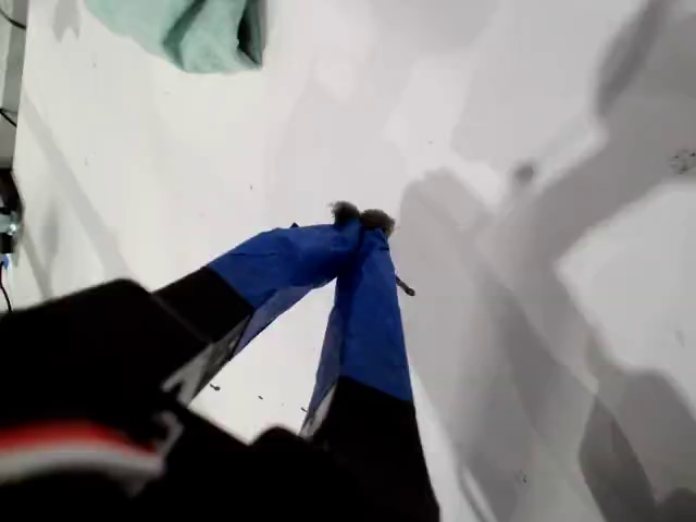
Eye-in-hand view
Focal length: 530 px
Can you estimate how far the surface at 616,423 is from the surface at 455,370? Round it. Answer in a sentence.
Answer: As the crow flies, the surface at 455,370 to the surface at 616,423 is 5 centimeters.
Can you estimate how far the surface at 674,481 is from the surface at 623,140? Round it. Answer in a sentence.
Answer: As the crow flies, the surface at 623,140 to the surface at 674,481 is 10 centimeters.
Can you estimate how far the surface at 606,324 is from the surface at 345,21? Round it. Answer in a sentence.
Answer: As the crow flies, the surface at 345,21 to the surface at 606,324 is 15 centimeters.
